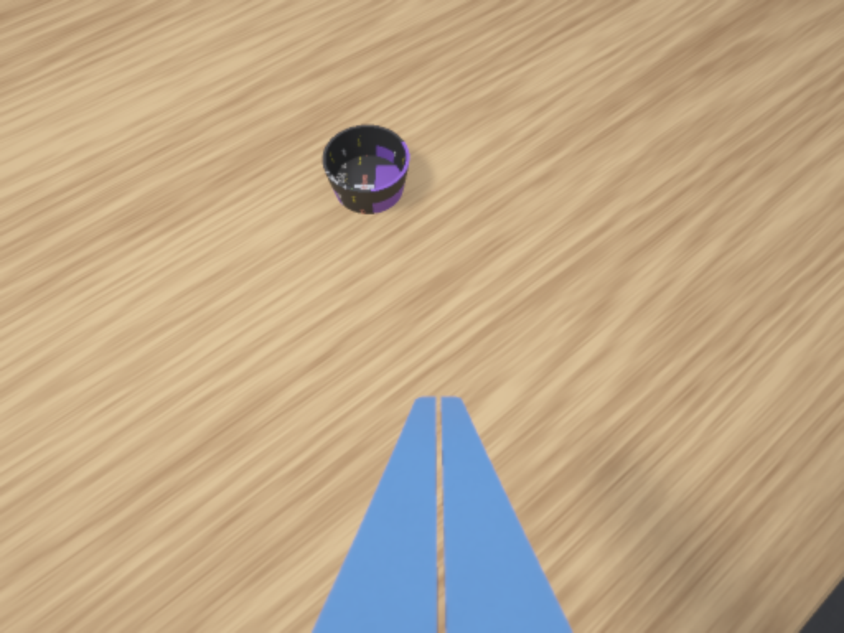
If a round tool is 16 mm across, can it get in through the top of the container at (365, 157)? Yep.
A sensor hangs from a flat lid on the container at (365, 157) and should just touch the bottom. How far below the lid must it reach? 15 mm.
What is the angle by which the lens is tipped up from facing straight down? 26°.
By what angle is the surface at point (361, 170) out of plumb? 90°.
